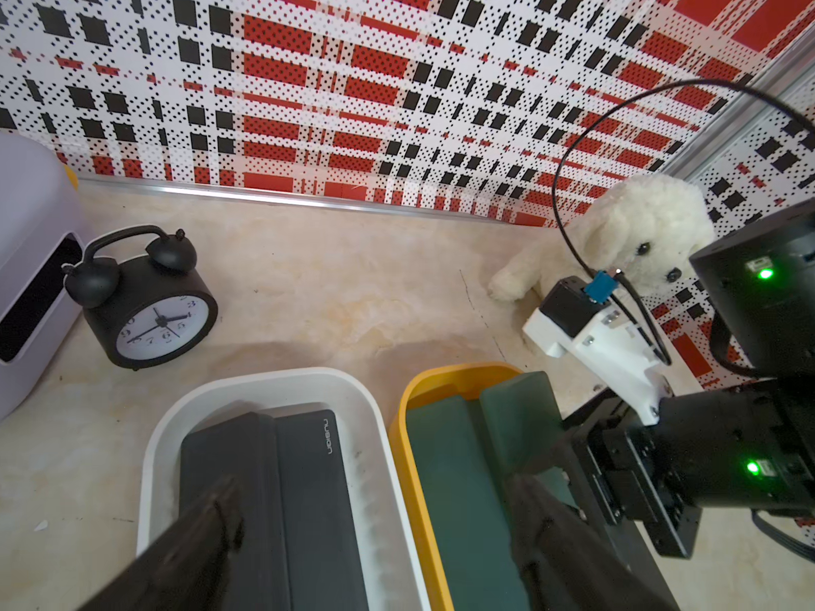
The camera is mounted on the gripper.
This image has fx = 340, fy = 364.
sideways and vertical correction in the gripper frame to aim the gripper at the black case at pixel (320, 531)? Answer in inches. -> 1.6 inches left and 6.6 inches down
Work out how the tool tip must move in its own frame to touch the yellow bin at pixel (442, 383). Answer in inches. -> 2.6 inches right, 4.9 inches down and 7.8 inches forward
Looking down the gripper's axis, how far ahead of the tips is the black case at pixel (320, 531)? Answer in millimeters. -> 93 millimeters
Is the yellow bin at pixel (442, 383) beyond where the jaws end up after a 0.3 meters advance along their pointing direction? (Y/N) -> N
